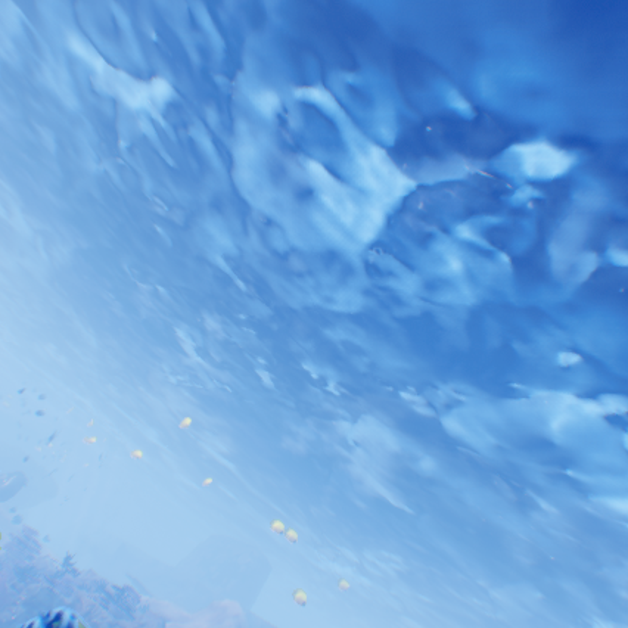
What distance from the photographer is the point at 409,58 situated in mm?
8774

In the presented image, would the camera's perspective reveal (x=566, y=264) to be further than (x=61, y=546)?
No

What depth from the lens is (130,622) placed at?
16.6 metres

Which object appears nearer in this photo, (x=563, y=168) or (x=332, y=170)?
(x=563, y=168)

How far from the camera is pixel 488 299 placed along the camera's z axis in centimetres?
1139

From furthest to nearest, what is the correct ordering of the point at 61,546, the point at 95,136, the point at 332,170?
1. the point at 61,546
2. the point at 95,136
3. the point at 332,170

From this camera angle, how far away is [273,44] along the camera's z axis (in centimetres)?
1006

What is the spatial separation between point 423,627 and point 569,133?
121ft

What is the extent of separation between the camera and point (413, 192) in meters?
10.6

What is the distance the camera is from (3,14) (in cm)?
1412

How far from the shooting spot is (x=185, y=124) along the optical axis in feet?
42.8

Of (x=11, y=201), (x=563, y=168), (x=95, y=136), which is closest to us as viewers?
(x=563, y=168)

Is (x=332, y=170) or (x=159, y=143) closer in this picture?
(x=332, y=170)

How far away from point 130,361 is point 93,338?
335 cm

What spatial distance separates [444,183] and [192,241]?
31.9 feet

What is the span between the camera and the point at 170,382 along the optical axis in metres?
28.5

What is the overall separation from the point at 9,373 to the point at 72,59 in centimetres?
6252

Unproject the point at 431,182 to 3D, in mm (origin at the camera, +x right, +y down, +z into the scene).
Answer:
(2481, -2791, 10168)

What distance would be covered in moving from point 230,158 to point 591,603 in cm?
2104

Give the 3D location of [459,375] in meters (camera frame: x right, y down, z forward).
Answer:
(4.20, 1.79, 13.74)

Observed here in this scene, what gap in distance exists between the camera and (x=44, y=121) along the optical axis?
16.8 meters

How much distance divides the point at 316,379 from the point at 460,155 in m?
11.0

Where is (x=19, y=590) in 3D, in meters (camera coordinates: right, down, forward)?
(-10.42, 9.80, 16.19)
